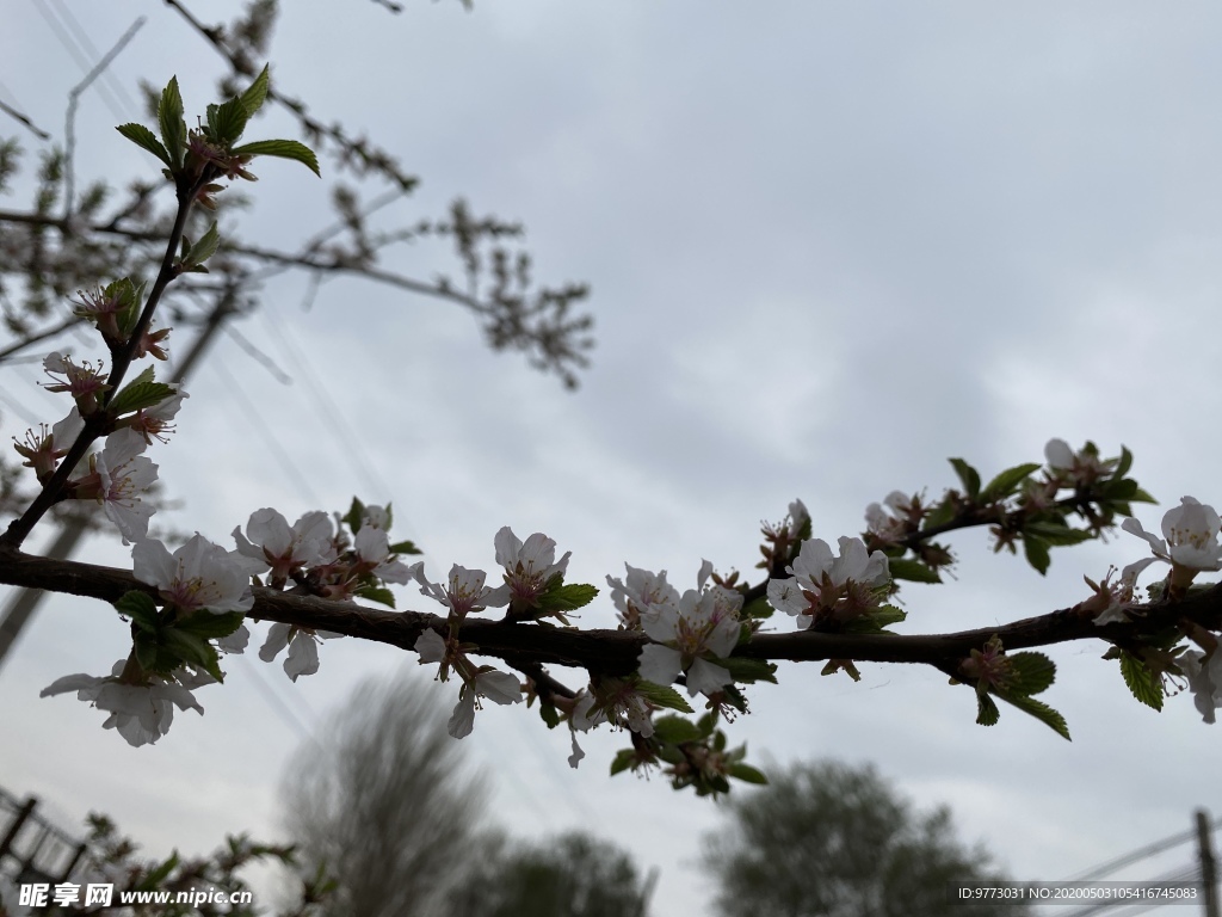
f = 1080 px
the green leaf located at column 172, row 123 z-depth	159 millimeters.
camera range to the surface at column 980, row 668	156 millimeters.
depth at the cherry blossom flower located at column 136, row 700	153 millimeters.
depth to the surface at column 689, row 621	153 millimeters.
